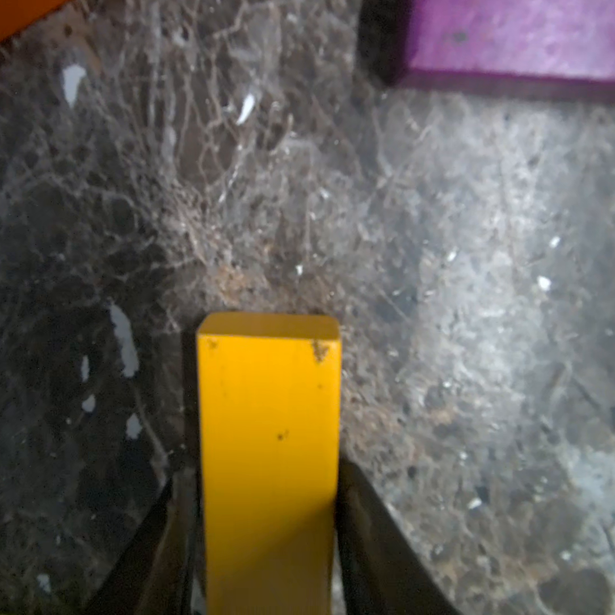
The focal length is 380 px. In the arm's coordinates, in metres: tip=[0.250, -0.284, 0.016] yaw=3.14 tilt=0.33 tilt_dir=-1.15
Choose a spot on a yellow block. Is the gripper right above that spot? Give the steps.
Yellow block: pixel (266, 435)
Spot straight below the gripper: (260, 480)
Error right in the image ≈ 0.003 m
Error up in the image ≈ 0.020 m
Image right, in the arm's axes = (cos(yaw), sin(yaw)) = (cos(3.14), sin(3.14)) = (-1.000, 0.002)
Image up, in the arm's axes = (-sin(yaw), cos(yaw)) = (-0.002, -1.000)
Move = error right × image right + error up × image up = 0.003 × (-1.000, 0.002) + 0.020 × (-0.002, -1.000) = (-0.003, -0.020) m
Target = tip + move = (0.250, -0.284) + (-0.003, -0.020) = (0.247, -0.304) m
Distance to move = √((-0.003)² + (-0.020)²) = 0.02022 m
Lined up (within 0.02 m)? 0.02022 ≥ 0.02, so no
